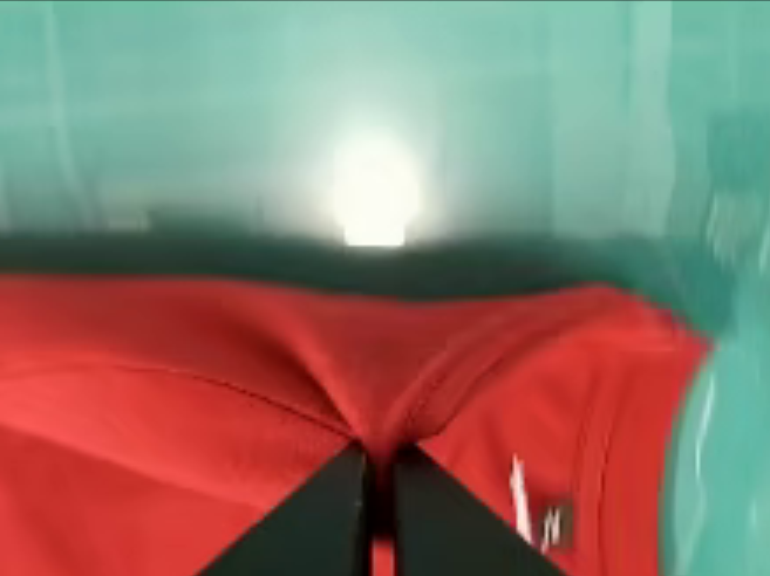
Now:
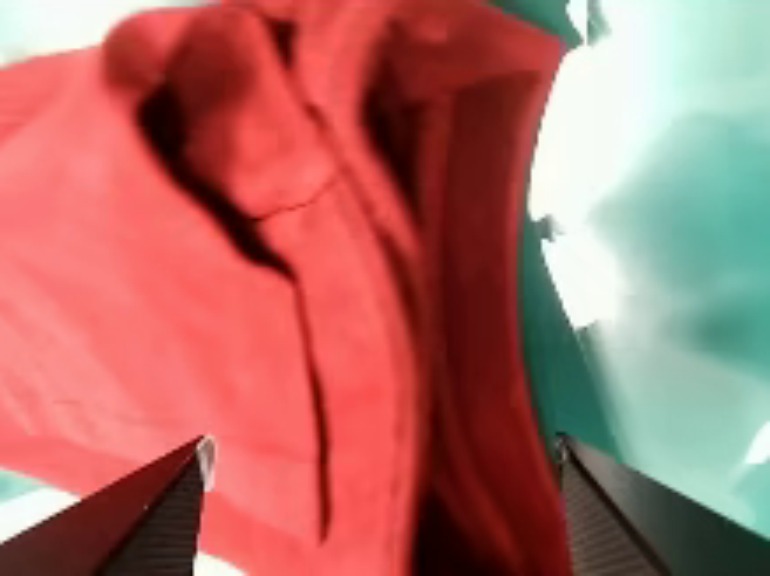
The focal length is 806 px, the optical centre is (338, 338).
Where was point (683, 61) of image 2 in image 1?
[719, 519]
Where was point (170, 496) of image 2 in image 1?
on the gripper
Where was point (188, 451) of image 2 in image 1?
on the gripper
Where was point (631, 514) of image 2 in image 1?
on the gripper
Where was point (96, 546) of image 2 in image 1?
on the gripper
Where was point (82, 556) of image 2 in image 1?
on the gripper
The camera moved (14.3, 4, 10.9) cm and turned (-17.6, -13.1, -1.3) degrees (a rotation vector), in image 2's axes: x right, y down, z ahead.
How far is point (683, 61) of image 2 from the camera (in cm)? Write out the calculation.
In image 1: (719, 519)
Lens distortion: small
Without the rotation = (719, 519) rotated by (17.6, 13.1, 1.3) degrees = (961, 287)
Disparity in x = 961 - 683 = 278 px
Pixels from centre = 961 - 338 = 623 px
Depth = (focal length * move right - pixels from centre * move ahead) / disparity = (806 * 14.3 - 623 * 10.9) / 278 = (11525.8 - 6790.7) / 278 = 4735.1 / 278 = 17.0 cm
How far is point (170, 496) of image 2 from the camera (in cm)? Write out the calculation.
In image 1: it moves with the camera, so can't triangulate
Estimated depth: about 14.1 cm
